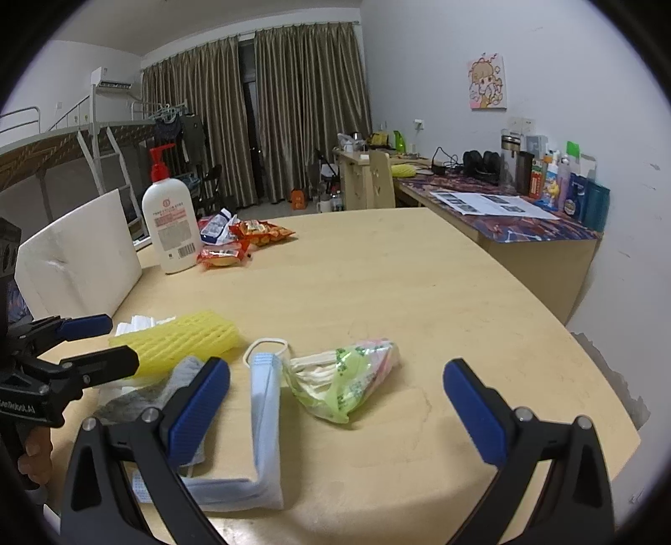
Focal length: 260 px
What's the distance from my viewpoint to the spot at pixel (322, 180)? Give it in cm. Leave out the unit.
286.9

Looking at this photo, what's the depth of the spot at pixel (331, 185)? Give it in cm. Leave out the unit.
278.7

Order the spot at pixel (332, 77) and the spot at pixel (525, 377) by distance to the camera: which is closest?
spot at pixel (525, 377)

